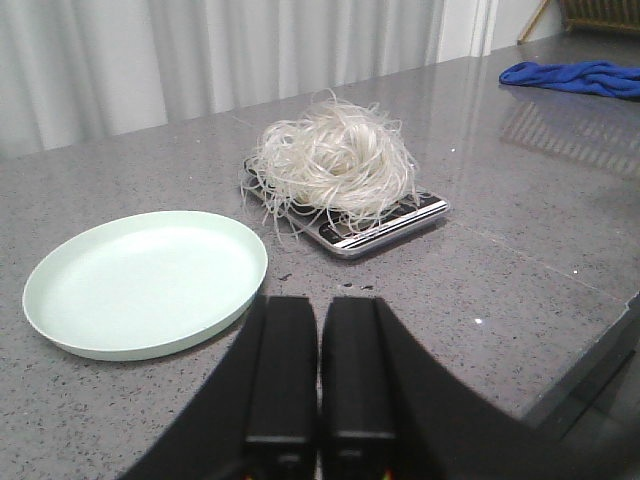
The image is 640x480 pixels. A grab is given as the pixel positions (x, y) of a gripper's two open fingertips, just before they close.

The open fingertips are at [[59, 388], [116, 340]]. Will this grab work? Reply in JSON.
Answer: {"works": true}

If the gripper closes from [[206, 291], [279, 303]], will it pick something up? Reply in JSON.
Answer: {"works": true}

